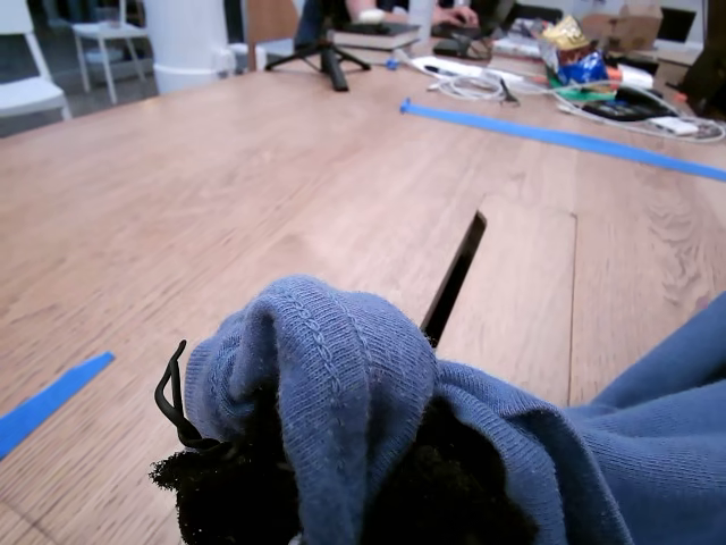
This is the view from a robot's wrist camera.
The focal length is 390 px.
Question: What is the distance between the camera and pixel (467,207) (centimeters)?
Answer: Roughly 34.1cm.

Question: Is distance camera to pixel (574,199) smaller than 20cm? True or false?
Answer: False.

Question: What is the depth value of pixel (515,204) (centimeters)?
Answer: It's roughly 35.0cm from the lens.

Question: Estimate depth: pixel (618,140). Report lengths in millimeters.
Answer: Looks like 498mm.

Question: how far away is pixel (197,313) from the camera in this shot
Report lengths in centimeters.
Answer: Depth: 21.8cm.

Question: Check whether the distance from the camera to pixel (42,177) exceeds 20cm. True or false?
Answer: True.

